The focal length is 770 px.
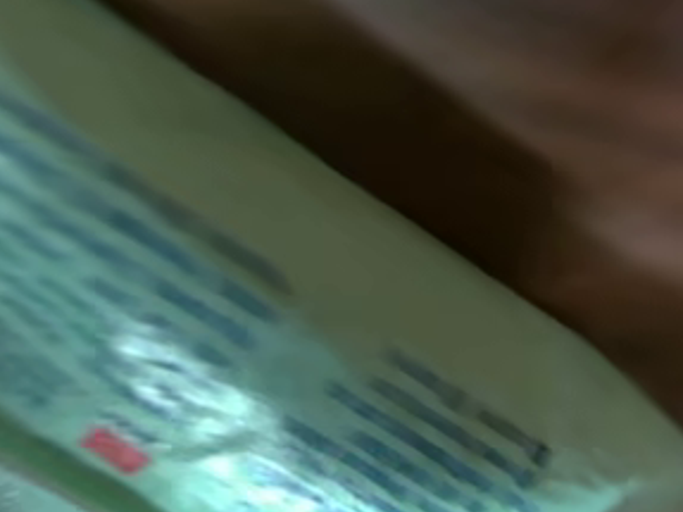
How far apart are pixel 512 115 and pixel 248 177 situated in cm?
2.2

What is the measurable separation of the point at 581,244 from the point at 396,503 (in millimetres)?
28

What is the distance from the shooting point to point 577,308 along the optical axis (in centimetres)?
7.6

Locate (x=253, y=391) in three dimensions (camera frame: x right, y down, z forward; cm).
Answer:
(-0.8, 1.2, 6.5)

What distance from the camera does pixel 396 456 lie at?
2.66 inches

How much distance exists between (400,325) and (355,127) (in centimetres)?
1.7

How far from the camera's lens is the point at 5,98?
2.26 inches

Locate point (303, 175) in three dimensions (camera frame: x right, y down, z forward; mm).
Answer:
(-3, -7, 66)

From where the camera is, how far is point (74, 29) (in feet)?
0.196

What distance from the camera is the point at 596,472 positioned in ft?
0.233

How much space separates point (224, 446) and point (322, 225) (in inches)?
0.85

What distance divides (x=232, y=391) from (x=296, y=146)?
22 millimetres

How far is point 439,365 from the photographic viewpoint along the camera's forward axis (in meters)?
0.068

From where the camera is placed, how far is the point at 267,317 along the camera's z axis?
6.4cm

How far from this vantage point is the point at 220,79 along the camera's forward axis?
0.214 ft

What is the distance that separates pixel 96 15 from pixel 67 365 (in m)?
0.030

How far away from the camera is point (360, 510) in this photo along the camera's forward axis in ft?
0.229

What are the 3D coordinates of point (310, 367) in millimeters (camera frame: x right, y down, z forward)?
(-3, 9, 65)
